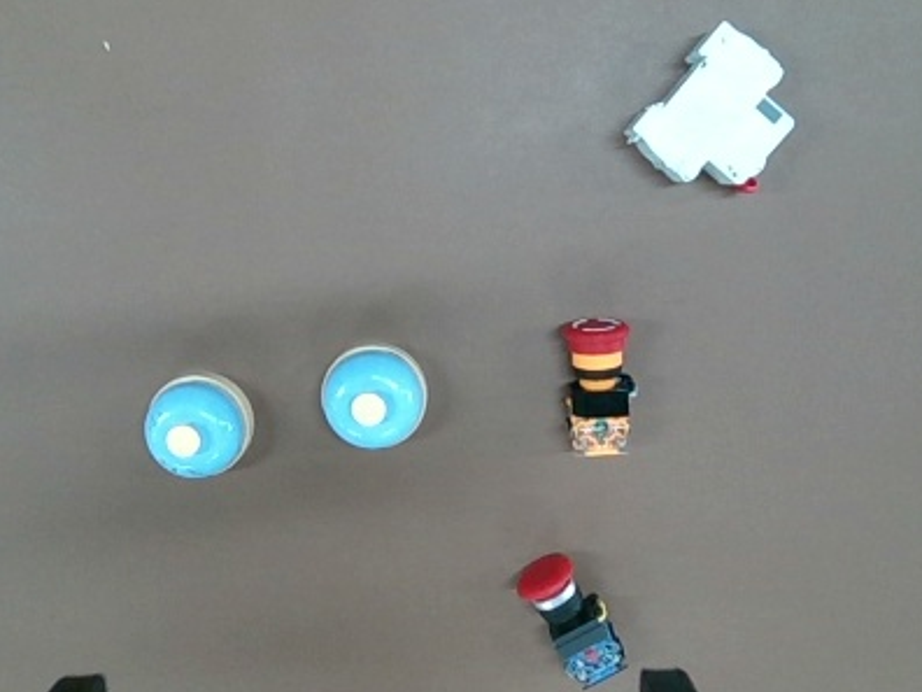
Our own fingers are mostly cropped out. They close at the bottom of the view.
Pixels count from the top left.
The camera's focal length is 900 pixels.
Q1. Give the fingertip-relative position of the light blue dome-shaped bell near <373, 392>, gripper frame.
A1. left: 20mm, up: 1mm and forward: 352mm

